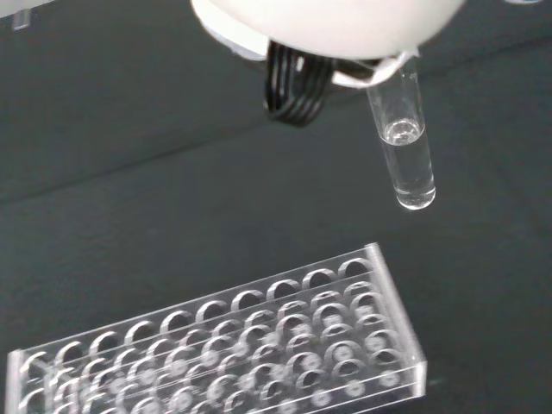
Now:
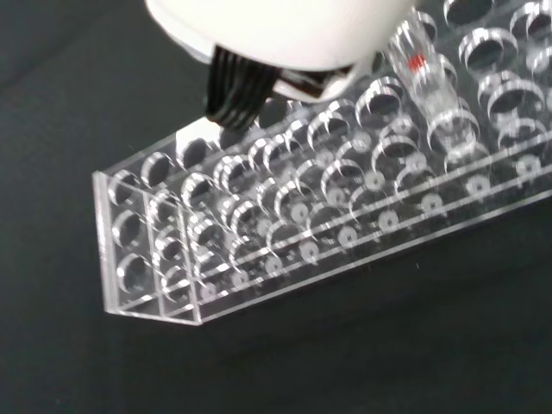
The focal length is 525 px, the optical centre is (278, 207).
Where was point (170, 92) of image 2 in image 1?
[82, 274]
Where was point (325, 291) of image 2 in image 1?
out of view
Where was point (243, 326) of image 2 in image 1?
out of view
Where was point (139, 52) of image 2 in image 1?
[60, 234]
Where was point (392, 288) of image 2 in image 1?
out of view
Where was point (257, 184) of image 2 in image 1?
[149, 370]
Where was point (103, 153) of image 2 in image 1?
[5, 317]
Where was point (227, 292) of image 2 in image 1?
out of view
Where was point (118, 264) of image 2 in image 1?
out of view
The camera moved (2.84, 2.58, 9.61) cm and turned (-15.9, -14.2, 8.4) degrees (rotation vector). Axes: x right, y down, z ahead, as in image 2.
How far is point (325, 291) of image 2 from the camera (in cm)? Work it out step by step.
Match in image 1: out of view, so can't triangulate
Depth by eye ~ 29.1 cm
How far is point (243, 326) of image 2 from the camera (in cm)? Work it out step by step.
Match in image 1: out of view, so can't triangulate
Depth by eye ~ 31.0 cm
